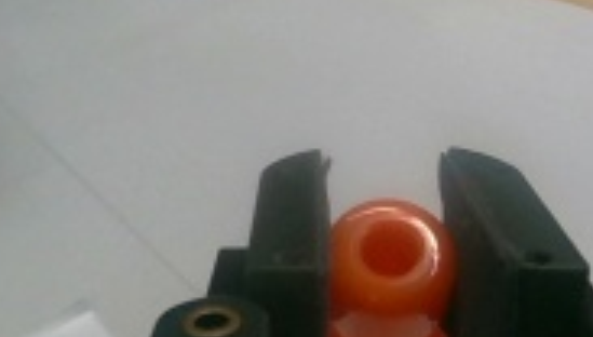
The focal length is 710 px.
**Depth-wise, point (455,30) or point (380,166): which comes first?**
point (380,166)

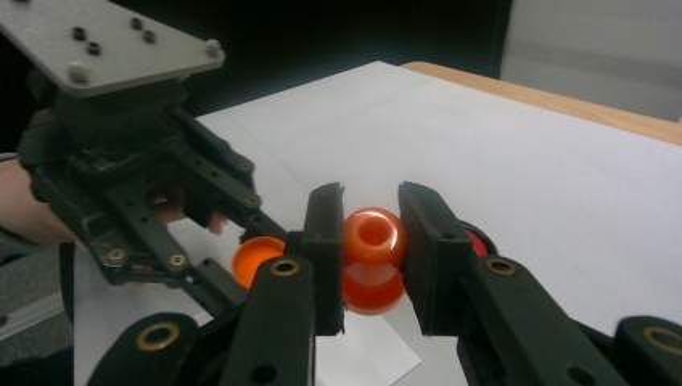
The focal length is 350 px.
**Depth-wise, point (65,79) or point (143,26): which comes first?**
point (65,79)

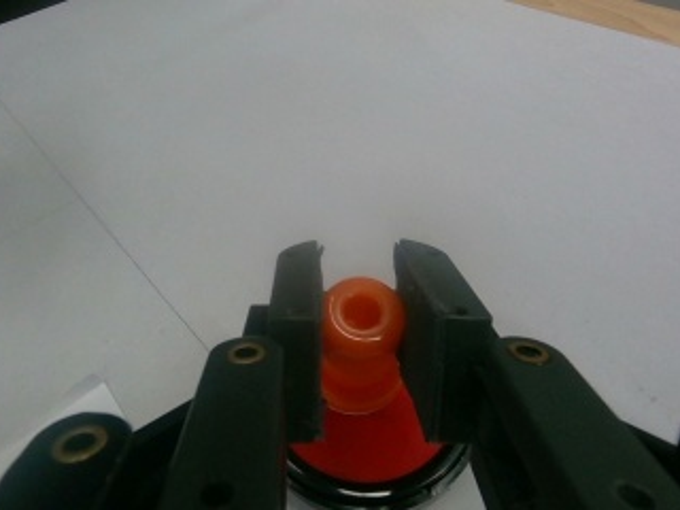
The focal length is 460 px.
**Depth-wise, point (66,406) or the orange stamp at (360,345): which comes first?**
the orange stamp at (360,345)

